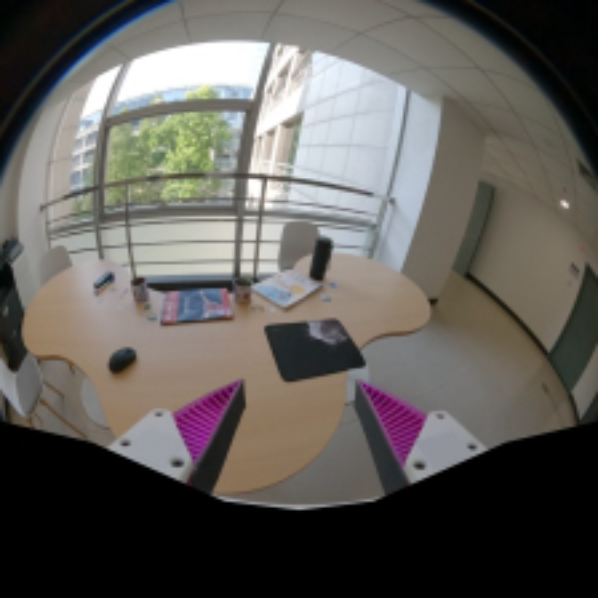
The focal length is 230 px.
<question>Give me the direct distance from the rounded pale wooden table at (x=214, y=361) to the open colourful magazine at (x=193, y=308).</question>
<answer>27.7 cm</answer>
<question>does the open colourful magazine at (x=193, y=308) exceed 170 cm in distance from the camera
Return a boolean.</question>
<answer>False</answer>
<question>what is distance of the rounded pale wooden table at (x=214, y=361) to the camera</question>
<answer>64.9 cm</answer>
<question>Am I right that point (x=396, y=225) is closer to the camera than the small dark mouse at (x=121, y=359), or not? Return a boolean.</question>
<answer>False</answer>
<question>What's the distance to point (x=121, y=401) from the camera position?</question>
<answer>44.0 cm</answer>
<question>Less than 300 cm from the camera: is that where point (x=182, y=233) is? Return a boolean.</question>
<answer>True</answer>
